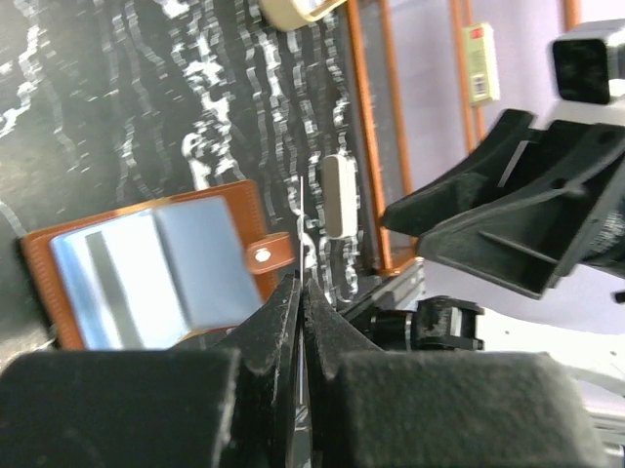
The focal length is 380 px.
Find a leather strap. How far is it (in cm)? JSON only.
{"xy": [270, 253], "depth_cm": 25.6}
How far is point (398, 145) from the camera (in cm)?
71.8
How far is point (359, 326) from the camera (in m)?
0.54
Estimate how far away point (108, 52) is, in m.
0.25
